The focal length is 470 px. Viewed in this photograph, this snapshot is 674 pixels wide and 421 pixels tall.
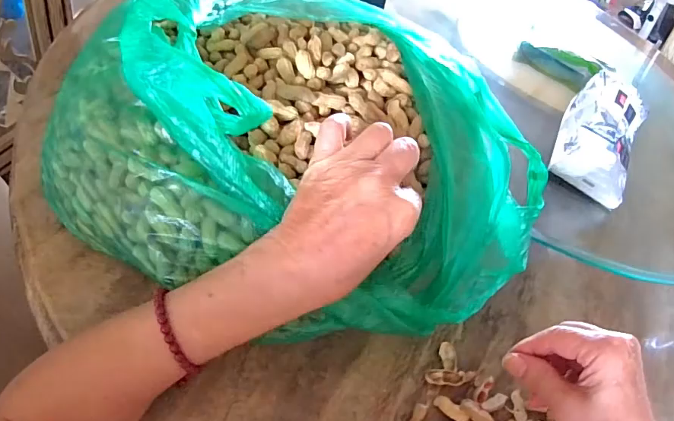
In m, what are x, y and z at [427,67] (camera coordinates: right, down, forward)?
(0.073, -0.119, 0.369)

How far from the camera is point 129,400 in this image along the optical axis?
0.241 m

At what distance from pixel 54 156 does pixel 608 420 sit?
1.402 feet

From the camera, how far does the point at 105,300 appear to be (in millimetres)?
330

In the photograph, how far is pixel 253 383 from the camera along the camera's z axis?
0.309m

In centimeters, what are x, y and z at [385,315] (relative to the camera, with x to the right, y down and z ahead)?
(3.2, 6.9, 30.2)

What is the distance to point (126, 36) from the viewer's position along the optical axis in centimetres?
28.5

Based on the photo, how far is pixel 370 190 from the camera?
26.5cm

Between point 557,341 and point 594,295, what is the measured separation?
20.4cm

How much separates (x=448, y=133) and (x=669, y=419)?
0.345 meters

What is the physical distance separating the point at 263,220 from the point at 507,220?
0.190m

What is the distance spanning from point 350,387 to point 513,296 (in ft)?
0.576

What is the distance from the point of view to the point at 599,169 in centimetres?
42.6

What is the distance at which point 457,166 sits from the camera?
1.105ft

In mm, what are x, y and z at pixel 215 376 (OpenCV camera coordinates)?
(-87, 115, 308)

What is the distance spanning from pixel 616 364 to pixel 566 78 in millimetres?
568

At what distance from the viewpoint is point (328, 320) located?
0.981ft

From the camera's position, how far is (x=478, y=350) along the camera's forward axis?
0.353m
